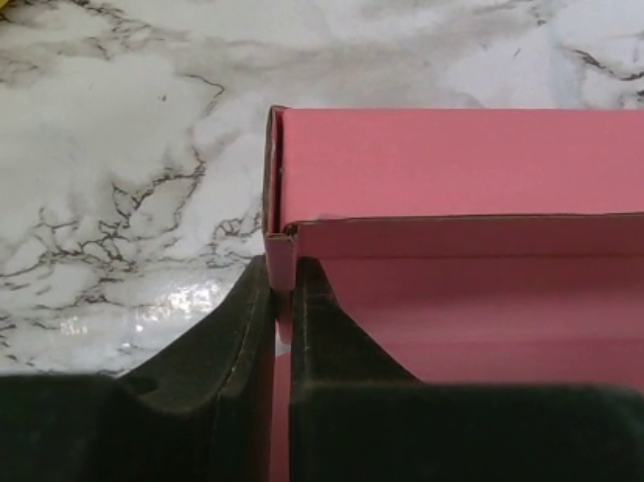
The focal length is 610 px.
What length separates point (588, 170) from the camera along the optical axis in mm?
98

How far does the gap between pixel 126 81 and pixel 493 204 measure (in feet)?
0.485

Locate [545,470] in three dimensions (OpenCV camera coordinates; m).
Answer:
(0.011, 0.011, 0.031)

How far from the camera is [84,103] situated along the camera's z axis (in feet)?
0.654

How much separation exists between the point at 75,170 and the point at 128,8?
60mm

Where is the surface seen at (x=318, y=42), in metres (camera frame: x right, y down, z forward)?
(-0.001, -0.067, 0.200)

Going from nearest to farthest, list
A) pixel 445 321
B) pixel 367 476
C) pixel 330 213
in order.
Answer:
1. pixel 367 476
2. pixel 330 213
3. pixel 445 321

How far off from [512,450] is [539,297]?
0.149 metres

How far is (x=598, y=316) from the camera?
0.567 feet

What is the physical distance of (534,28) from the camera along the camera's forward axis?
0.198m

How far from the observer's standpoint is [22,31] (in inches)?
8.08

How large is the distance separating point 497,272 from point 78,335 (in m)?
0.125

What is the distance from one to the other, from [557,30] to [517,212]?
131 mm

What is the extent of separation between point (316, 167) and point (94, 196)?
4.73 inches

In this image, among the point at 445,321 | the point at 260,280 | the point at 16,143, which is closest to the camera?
the point at 260,280

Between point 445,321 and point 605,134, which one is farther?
point 445,321

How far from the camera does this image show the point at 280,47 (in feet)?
0.657

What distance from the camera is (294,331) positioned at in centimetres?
9.9

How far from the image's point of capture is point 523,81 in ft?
0.639

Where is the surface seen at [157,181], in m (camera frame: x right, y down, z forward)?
(-0.053, -0.019, 0.194)

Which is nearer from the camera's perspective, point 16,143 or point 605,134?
point 605,134

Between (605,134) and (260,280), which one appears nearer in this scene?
(605,134)

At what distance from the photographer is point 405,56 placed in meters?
0.198
